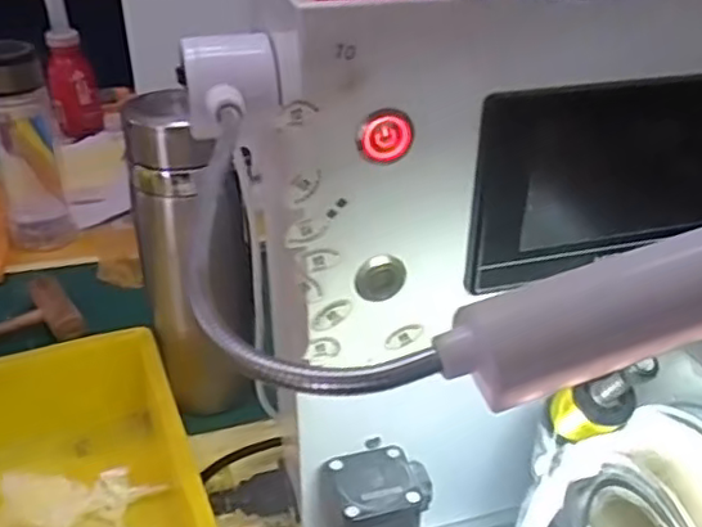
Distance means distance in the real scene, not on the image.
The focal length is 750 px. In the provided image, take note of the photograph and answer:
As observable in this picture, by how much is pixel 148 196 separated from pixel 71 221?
342mm

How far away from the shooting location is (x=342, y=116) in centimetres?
25.9

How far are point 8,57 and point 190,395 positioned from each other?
365 mm

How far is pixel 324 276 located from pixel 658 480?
0.143 m

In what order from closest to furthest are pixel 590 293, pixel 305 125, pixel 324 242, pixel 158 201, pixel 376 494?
pixel 590 293
pixel 305 125
pixel 324 242
pixel 376 494
pixel 158 201

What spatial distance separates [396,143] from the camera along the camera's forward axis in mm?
268

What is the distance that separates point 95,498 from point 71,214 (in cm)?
39.8

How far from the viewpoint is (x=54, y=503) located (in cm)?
46.6

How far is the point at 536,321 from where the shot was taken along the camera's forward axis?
0.524 ft

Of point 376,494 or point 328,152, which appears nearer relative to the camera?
point 328,152

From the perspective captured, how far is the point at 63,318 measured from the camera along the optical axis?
64.2cm

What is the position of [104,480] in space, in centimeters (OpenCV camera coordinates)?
(-15.7, 13.9, 48.3)

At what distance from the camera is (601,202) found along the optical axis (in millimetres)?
313

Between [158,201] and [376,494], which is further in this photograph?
[158,201]

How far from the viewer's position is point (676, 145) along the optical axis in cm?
30.4

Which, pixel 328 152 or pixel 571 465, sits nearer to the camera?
pixel 328 152

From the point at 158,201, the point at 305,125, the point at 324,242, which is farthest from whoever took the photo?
the point at 158,201

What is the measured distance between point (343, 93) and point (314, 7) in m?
0.029

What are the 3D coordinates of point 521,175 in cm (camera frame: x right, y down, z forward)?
(6.6, -3.4, 28.9)

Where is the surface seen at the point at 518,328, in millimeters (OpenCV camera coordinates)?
(36, 14, 159)

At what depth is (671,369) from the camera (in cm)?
30.8

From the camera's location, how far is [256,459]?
52.5cm

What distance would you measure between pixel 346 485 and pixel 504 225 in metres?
0.158
